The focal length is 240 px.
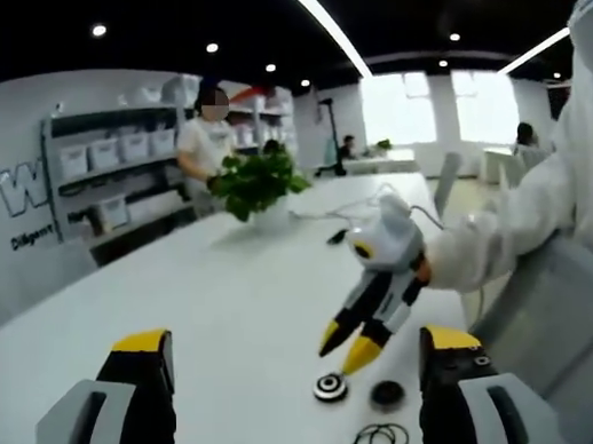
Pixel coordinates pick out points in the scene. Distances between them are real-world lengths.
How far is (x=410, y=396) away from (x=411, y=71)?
226.73 inches

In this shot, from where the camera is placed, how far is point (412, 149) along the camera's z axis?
15.224 ft

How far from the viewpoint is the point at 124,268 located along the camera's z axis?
0.753 m

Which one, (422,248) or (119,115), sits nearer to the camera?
(422,248)

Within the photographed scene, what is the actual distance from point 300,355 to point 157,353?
297 mm

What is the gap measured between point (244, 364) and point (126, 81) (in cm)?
321.7

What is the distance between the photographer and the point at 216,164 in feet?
4.912

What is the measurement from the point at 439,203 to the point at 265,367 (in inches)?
41.73

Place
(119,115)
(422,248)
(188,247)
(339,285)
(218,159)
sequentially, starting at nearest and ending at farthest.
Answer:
1. (422,248)
2. (339,285)
3. (188,247)
4. (218,159)
5. (119,115)

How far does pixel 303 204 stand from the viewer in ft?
4.102

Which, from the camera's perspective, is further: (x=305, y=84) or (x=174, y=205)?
(x=305, y=84)

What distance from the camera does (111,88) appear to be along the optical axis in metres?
1.886

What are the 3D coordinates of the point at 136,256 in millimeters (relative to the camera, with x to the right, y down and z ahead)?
(-671, 149, 859)

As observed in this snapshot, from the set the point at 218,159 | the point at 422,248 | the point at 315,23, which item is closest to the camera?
the point at 422,248

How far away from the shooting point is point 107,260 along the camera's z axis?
1938 millimetres

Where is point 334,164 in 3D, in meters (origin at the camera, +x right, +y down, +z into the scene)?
(0.353, -0.530, 2.171)

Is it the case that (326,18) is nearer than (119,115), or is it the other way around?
(119,115)

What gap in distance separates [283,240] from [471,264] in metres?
0.617

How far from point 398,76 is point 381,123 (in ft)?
3.943

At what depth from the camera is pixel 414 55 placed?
3423mm

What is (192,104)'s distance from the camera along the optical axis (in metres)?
2.401

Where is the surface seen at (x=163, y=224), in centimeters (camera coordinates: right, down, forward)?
(-153.3, 3.6, 250.6)

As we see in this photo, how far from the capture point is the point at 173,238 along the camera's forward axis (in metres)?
1.030
